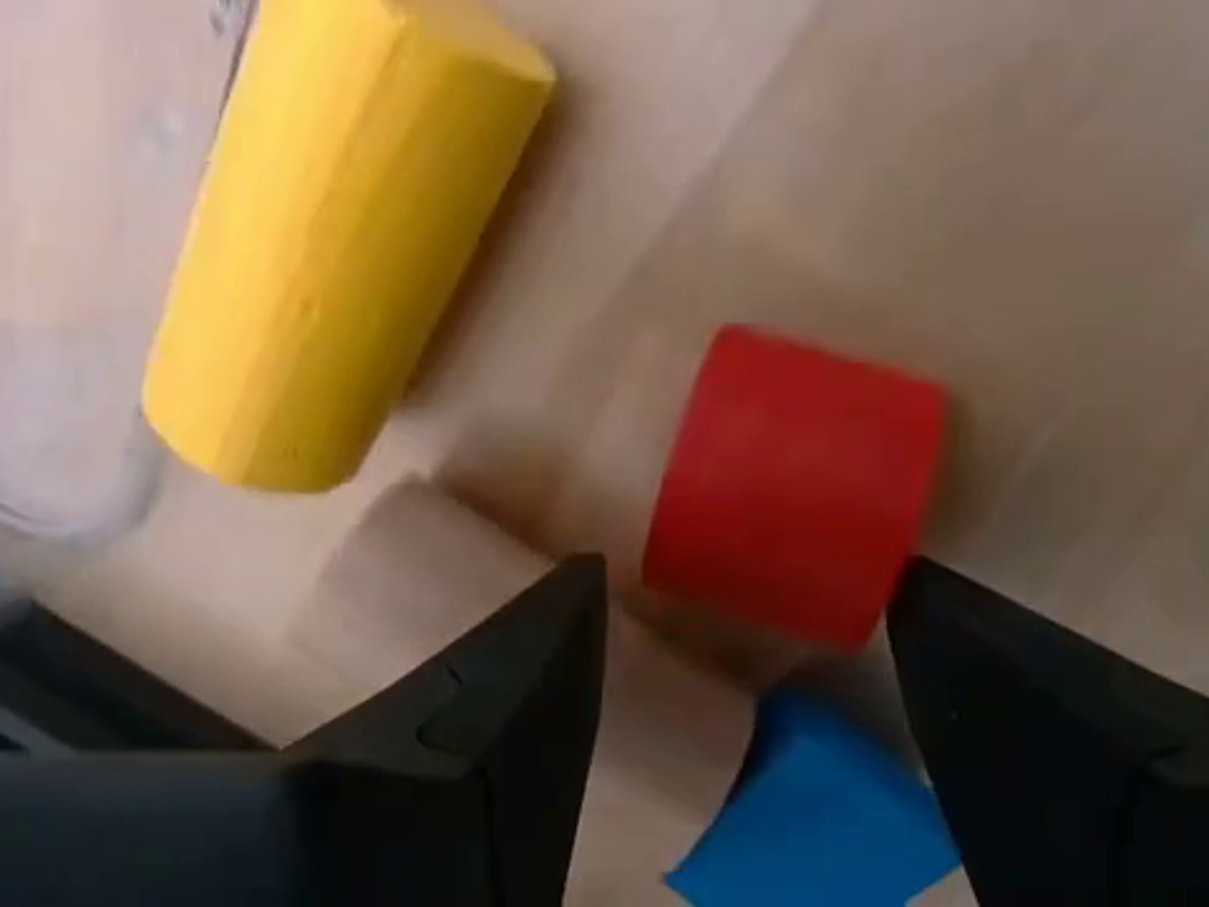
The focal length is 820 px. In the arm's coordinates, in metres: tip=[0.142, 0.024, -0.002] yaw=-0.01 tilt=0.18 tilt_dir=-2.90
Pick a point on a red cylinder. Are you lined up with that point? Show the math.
Red cylinder: pixel (794, 484)
Going straight down, the gripper lands at: (744, 604)
Gap right in the image ≈ 0.007 m
Gap up in the image ≈ 0.022 m
Image right, in the arm's axes = (cos(yaw), sin(yaw)) = (cos(-0.01), sin(-0.01)) = (1.000, -0.010)
Image up, in the arm's axes = (-sin(yaw), cos(yaw)) = (0.010, 1.000)
Move = gap right × image right + gap up × image up = 0.007 × (1.000, -0.010) + 0.022 × (0.010, 1.000) = (0.007, 0.022) m
Goal = tip + move = (0.142, 0.024) + (0.007, 0.022) = (0.149, 0.046) m
Distance to move = √(0.007² + 0.022²) = 0.023 m
Lined up (within 0.02 m)? 0.023 ≥ 0.02, so no
